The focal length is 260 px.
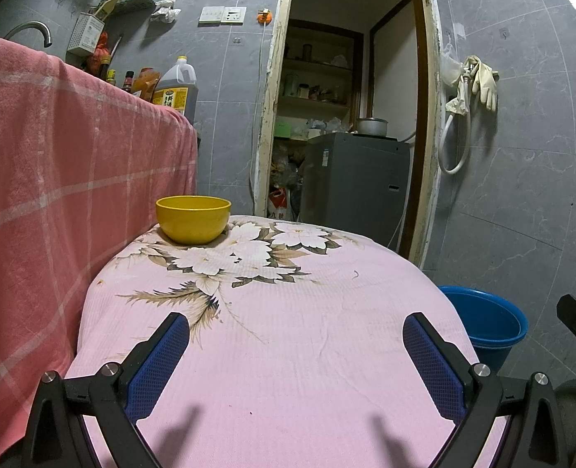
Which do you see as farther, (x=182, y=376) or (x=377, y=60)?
(x=377, y=60)

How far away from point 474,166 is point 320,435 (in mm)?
1086

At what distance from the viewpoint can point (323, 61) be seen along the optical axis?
6.134 ft

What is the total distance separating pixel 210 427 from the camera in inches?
4.24

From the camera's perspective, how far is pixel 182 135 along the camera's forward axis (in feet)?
1.745

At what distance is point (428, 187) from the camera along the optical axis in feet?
3.145

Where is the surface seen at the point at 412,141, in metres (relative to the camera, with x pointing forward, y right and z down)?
(1.285, 0.724, -0.548)

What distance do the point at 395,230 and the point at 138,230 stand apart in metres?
1.299

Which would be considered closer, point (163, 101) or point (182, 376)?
point (182, 376)

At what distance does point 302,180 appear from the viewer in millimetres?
1716

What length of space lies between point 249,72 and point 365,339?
87.8 centimetres

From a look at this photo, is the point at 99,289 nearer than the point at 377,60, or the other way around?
the point at 99,289

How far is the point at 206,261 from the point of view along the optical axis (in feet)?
1.097

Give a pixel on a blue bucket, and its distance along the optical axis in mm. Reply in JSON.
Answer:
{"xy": [488, 323], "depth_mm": 438}

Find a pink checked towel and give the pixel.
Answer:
(44, 195)

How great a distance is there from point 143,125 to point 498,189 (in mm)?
1060

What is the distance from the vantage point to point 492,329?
0.421 m

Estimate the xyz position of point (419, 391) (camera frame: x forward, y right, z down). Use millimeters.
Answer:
(144, 98, 117)

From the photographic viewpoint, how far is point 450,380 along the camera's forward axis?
6.2 cm

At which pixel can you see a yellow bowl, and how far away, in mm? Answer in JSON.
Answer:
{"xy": [193, 219], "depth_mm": 372}

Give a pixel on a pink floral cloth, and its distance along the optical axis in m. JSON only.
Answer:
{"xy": [292, 356], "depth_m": 0.175}
